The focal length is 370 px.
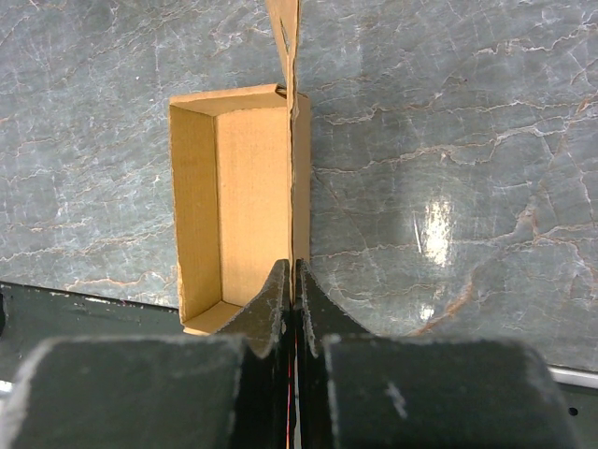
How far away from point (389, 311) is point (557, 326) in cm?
12.1

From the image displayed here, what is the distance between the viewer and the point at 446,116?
27.3 cm

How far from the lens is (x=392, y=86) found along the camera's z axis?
0.282m

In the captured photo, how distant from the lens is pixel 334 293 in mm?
309

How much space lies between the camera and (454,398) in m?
0.031

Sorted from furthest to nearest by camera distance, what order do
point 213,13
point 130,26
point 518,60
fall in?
1. point 130,26
2. point 213,13
3. point 518,60

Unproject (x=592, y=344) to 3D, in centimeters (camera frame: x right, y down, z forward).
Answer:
(21.3, 8.6, 26.1)

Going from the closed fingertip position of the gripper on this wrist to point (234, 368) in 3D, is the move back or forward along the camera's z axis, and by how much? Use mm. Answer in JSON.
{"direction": "back", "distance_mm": 117}

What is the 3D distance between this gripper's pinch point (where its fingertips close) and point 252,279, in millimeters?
168

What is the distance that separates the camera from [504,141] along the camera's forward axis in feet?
0.867

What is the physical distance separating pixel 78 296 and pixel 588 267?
0.462 m

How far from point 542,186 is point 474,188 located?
0.045m

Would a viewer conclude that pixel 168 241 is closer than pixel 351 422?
No

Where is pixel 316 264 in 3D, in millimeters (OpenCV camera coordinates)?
(16, 33, 311)

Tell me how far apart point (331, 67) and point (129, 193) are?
22.3 centimetres

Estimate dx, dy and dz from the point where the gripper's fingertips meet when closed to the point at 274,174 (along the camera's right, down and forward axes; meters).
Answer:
(-0.016, -0.058, 0.141)

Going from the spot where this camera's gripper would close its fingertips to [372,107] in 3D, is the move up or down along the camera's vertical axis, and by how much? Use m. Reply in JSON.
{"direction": "up", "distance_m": 0.111}

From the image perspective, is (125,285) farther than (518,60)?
Yes

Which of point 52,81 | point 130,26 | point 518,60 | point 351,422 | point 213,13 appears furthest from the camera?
point 52,81

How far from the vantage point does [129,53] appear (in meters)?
0.342

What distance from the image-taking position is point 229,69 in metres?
0.317

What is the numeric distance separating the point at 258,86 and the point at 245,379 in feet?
0.712

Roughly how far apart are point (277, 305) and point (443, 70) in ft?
0.816

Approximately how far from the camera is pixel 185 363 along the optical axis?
0.107ft

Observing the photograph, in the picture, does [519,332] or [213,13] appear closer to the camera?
[519,332]

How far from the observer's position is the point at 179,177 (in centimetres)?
27.4

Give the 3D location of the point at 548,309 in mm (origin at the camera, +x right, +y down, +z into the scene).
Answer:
(185, 62, 266)
